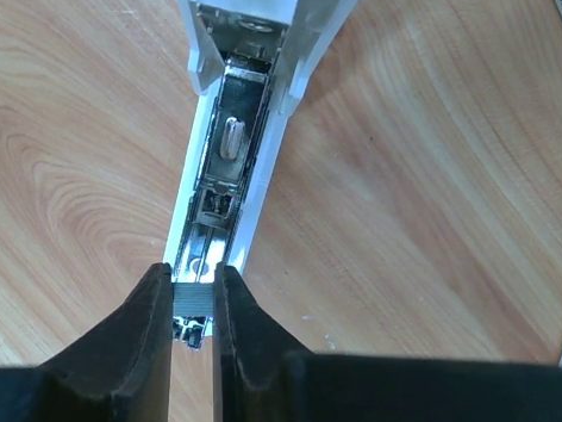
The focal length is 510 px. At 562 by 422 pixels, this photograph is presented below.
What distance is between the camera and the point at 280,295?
7.87 inches

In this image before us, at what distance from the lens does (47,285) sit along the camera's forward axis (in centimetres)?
19.9

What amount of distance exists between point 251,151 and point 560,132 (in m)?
0.10

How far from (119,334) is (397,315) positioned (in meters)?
0.14

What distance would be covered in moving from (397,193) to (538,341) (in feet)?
0.26

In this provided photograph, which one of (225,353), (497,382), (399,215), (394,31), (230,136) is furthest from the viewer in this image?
(399,215)

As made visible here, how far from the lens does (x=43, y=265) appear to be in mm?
196

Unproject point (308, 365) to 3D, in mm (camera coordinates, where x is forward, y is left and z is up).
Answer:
(35, -2, -10)

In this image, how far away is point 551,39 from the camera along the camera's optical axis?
171 mm

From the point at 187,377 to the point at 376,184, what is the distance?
111mm

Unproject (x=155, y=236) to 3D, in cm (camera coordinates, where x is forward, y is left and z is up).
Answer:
(19.2, 4.8, -1.0)

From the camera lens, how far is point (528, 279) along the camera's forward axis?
0.648 feet

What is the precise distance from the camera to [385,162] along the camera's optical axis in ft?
0.60

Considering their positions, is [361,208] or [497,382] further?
[361,208]

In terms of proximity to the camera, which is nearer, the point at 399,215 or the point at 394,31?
the point at 394,31

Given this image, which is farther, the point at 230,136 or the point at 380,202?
the point at 380,202

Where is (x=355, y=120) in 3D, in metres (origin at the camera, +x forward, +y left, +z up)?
(0.178, -0.024, 0.030)

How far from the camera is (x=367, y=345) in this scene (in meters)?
0.21

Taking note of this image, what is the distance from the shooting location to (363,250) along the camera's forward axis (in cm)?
19.4

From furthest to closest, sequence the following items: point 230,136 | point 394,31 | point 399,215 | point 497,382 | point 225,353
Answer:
point 399,215 > point 394,31 > point 230,136 > point 225,353 > point 497,382

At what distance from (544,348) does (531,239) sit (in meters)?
0.04

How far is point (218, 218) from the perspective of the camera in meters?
0.15

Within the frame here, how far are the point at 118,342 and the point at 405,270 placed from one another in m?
0.13
